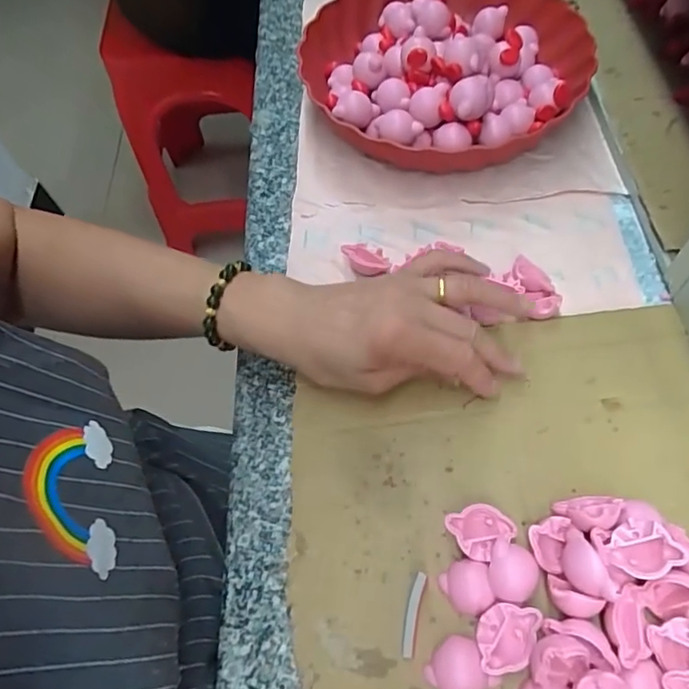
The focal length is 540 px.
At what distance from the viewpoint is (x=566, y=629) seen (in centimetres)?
26.1

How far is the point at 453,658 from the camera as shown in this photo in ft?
0.897

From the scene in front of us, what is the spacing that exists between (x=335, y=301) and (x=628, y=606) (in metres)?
0.224

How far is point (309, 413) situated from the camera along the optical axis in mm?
356

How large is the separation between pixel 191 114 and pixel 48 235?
131.1 centimetres

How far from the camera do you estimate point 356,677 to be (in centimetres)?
28.2

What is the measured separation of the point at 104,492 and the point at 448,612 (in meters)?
0.183

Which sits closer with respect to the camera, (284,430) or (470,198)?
(284,430)

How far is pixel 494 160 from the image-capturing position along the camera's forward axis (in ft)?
1.410

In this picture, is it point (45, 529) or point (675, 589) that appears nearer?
point (45, 529)

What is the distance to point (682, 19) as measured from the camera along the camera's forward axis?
481mm

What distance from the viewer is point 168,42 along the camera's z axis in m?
0.996

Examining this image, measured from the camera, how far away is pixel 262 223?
1.449 ft

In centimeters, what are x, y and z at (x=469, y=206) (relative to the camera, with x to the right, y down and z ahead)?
(10.2, -11.2, 42.9)

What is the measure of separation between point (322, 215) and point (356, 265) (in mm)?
71

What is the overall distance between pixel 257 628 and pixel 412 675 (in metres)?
0.086

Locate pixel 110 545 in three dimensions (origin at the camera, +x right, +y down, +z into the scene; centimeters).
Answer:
(-9.7, 8.4, 24.1)

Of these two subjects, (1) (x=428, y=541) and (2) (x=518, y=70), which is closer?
(1) (x=428, y=541)

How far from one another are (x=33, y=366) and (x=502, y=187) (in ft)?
1.150

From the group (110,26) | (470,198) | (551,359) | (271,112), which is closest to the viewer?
(551,359)

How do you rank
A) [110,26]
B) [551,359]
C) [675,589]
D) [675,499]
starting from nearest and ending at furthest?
[675,589]
[675,499]
[551,359]
[110,26]

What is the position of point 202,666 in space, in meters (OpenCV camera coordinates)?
(-0.078, 0.182, 0.320)

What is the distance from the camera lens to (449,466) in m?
0.326
